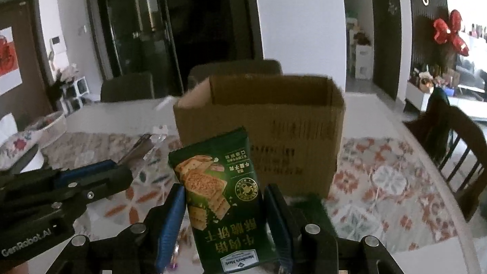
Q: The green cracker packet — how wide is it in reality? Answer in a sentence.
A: To fit around the green cracker packet, the fingers should spread 42 mm.
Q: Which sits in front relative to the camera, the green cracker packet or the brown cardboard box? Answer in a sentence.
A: Weighing the green cracker packet against the brown cardboard box for camera distance, the nearer is the green cracker packet.
